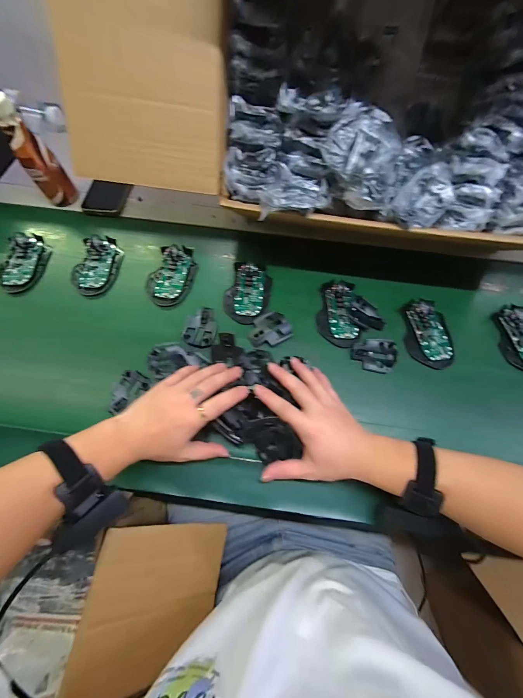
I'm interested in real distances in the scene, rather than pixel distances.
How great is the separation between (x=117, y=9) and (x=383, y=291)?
2.341ft

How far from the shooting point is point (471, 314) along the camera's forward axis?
50.3cm

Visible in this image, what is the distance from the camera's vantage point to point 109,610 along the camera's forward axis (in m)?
0.298

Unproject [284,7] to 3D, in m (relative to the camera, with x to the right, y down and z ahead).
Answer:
(0.025, -0.380, 0.309)

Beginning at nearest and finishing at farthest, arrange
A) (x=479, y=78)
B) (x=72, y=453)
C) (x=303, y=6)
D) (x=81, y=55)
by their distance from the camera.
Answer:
(x=72, y=453) < (x=303, y=6) < (x=479, y=78) < (x=81, y=55)

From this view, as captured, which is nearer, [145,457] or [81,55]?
[145,457]

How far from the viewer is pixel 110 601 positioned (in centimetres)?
30.1

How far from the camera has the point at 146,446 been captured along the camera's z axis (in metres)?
0.312

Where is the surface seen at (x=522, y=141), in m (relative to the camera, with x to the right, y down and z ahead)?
(0.324, -0.257, 0.346)

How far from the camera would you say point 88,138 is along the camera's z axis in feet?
1.735

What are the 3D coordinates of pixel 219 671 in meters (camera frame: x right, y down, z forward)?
(-0.034, 0.260, 0.224)

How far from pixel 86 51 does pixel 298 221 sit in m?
0.459

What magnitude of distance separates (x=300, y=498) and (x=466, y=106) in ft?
1.826

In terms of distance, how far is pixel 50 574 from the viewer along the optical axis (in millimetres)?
349

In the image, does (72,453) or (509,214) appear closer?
(72,453)

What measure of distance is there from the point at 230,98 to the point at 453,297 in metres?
0.501

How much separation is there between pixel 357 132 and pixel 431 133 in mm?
129

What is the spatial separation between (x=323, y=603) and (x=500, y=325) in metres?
0.475

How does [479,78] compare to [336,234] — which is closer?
[479,78]

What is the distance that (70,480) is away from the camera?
0.852 ft

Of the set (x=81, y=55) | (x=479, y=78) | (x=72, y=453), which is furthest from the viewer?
(x=81, y=55)

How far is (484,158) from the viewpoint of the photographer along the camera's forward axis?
360mm

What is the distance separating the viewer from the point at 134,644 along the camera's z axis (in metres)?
0.307
